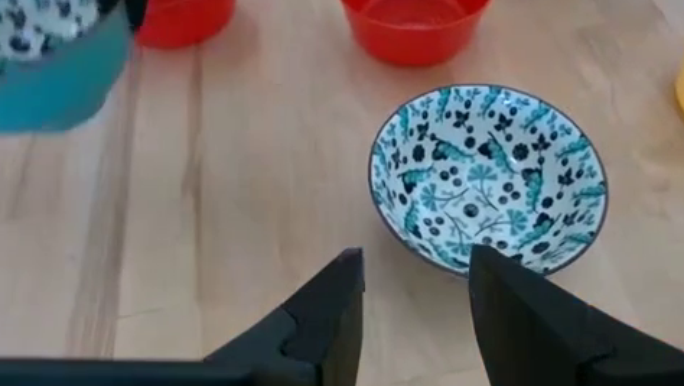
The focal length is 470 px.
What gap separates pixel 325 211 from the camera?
293 mm

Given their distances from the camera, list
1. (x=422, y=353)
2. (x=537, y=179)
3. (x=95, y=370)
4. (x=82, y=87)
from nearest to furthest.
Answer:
(x=95, y=370) → (x=82, y=87) → (x=422, y=353) → (x=537, y=179)

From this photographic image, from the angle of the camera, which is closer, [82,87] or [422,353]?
[82,87]

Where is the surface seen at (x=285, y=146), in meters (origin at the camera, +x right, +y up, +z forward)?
(-0.038, 0.032, 0.322)

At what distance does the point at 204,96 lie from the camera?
35.4cm

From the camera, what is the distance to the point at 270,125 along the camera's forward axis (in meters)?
0.333

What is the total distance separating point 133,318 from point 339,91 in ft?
0.656

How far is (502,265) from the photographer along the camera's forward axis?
0.092m

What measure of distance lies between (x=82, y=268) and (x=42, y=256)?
0.029 meters

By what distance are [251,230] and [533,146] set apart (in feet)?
0.574

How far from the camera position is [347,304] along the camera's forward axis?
77mm

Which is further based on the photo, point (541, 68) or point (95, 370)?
point (541, 68)

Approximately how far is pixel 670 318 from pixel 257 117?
11.10 inches

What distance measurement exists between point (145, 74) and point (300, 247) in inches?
7.88

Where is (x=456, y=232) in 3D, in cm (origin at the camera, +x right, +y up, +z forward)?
(6.7, -2.2, 26.9)

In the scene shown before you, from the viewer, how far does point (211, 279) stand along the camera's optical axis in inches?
10.85

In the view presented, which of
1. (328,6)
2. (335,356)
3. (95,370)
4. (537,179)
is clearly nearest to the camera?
(95,370)

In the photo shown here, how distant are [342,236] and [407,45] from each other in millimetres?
142

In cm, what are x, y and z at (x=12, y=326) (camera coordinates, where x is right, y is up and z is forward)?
(-18.4, -7.4, 27.1)

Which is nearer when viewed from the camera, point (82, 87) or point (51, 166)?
point (82, 87)

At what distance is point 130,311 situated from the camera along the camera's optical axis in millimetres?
269

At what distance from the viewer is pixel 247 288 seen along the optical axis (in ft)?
0.888

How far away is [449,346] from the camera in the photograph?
9.62 inches
